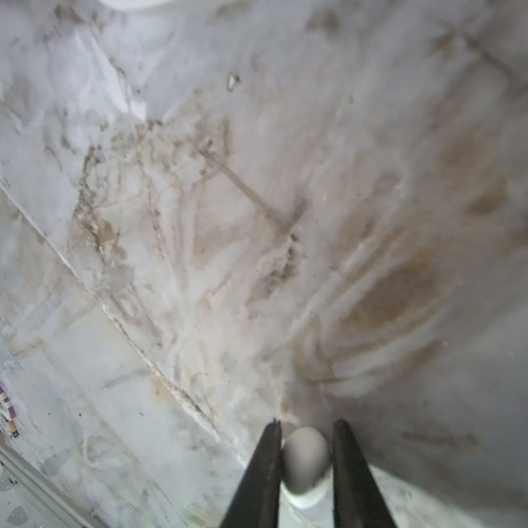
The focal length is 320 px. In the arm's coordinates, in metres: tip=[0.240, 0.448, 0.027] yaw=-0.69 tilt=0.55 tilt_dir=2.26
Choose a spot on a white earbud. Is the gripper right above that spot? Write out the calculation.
White earbud: at (305, 462)
Going straight down, the gripper lands at: (309, 440)
Offset right in the picture ≈ 0.002 m
Offset up in the picture ≈ -0.004 m
Picture right, in the arm's axes = (cos(yaw), sin(yaw)) = (cos(-0.69), sin(-0.69)) = (0.771, -0.637)
Picture up, in the arm's axes = (-sin(yaw), cos(yaw)) = (0.637, 0.771)
Move = offset right × picture right + offset up × picture up = 0.002 × (0.771, -0.637) + (-0.004) × (0.637, 0.771) = (-0.001, -0.004) m
Goal = tip + move = (0.240, 0.448) + (-0.001, -0.004) = (0.239, 0.444) m
Distance to move = √((-0.001)² + (-0.004)²) = 0.004 m
Lined up (within 0.02 m)? 0.004 < 0.02, so yes
